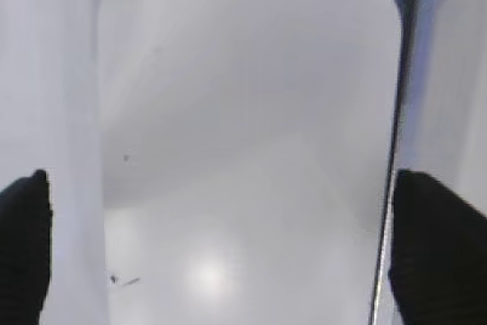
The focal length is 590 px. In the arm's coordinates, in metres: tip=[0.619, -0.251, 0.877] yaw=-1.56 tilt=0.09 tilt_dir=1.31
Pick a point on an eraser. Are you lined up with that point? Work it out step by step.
Eraser: at (245, 85)
Spot straight below the gripper: (219, 199)
Offset right in the image: about 0.004 m
Offset up in the image: about 0.025 m
Image right, in the arm's axes = (cos(yaw), sin(yaw)) = (cos(-1.56), sin(-1.56)) = (0.011, -1.000)
Image up, in the arm's axes = (-sin(yaw), cos(yaw)) = (1.000, 0.011)
Move = offset right * image right + offset up * image up = 0.004 * (0.011, -1.000) + 0.025 * (1.000, 0.011) = (0.025, -0.004) m
Target = tip + move = (0.619, -0.251) + (0.025, -0.004) = (0.644, -0.255) m
Distance to move = sqrt(0.025^2 + (-0.004)^2) = 0.025 m
Lined up (within 0.02 m)? 0.025 >= 0.02, so no
